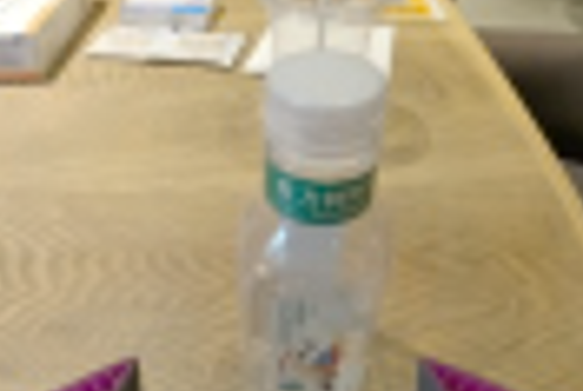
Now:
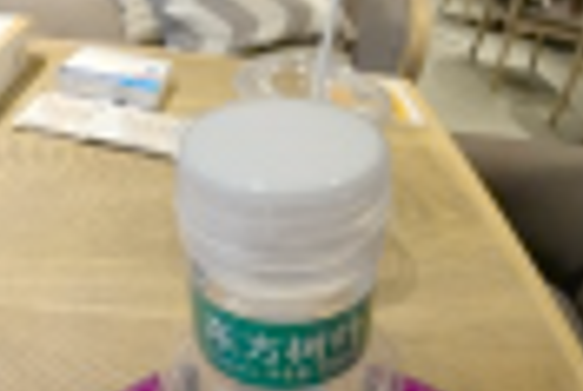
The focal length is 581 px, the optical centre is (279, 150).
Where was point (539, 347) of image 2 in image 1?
[538, 198]
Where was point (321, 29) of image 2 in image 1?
out of view
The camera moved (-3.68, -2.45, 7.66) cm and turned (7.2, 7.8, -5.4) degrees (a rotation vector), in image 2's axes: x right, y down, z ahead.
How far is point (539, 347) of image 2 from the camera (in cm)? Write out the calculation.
Same point in image 1: (538, 198)
Lens distortion: too large to triangulate
Depth by eye ≈ 31.8 cm
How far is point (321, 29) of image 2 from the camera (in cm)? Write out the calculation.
Same point in image 1: out of view, so can't triangulate
Depth by eye ≈ 123.4 cm
